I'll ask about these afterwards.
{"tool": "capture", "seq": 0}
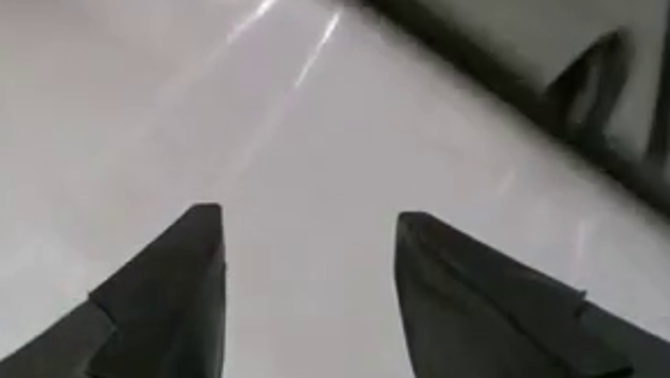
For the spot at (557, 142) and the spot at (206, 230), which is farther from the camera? The spot at (557, 142).
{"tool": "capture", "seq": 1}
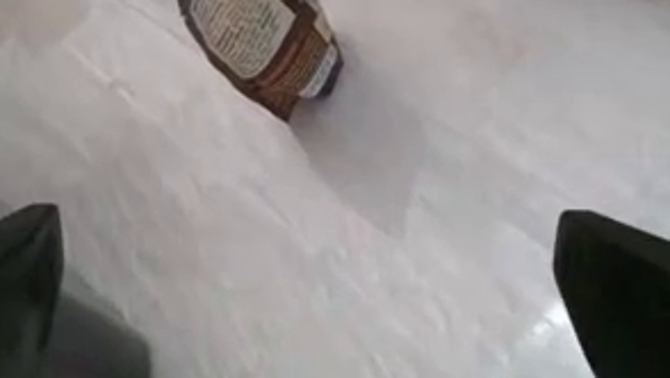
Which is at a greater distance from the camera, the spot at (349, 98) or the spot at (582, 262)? The spot at (349, 98).
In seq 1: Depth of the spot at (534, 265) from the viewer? 0.300 m.
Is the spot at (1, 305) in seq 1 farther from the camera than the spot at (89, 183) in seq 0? Nope.
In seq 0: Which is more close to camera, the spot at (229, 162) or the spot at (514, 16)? The spot at (229, 162).
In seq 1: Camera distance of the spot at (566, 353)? 0.283 m.
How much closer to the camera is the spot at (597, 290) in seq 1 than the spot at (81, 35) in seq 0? 0.222 m.
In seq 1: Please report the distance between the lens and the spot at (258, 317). 0.335 m.
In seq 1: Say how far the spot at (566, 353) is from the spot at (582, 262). 0.190 m.
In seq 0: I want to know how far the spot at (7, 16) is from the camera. 0.309 m.
